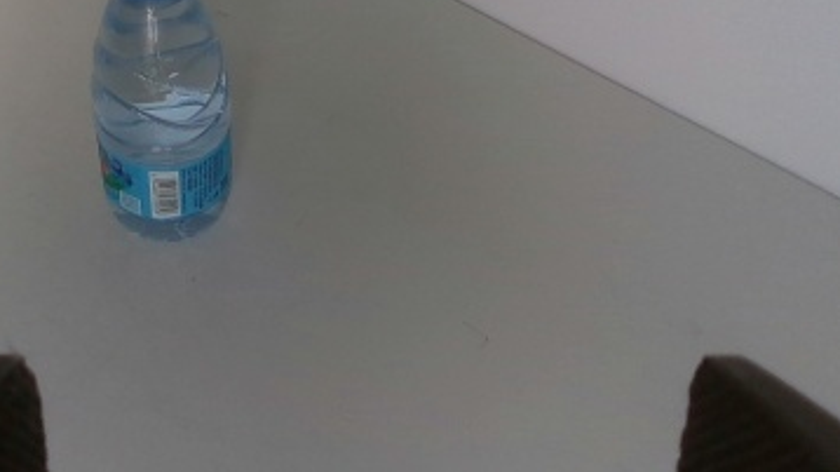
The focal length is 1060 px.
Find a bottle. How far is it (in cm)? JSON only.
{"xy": [158, 52], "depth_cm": 45.6}
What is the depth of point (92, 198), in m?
0.562
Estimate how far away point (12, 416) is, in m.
0.106
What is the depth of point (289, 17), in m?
0.682
